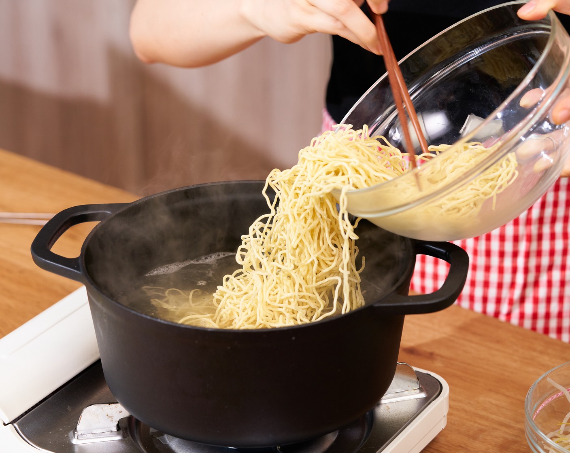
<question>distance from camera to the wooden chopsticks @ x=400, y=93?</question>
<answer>~0.752 meters</answer>
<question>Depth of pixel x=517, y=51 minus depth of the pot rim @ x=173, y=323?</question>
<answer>~0.170 meters</answer>
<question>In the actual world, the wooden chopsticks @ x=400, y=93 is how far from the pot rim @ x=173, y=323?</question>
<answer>~0.267 meters</answer>
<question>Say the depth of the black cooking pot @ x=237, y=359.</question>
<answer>~0.635 meters</answer>
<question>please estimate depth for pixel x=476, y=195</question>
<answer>~0.680 meters</answer>
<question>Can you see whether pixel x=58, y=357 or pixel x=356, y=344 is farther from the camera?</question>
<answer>Pixel x=58, y=357</answer>
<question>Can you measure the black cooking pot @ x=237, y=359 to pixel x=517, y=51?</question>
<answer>~0.362 meters</answer>
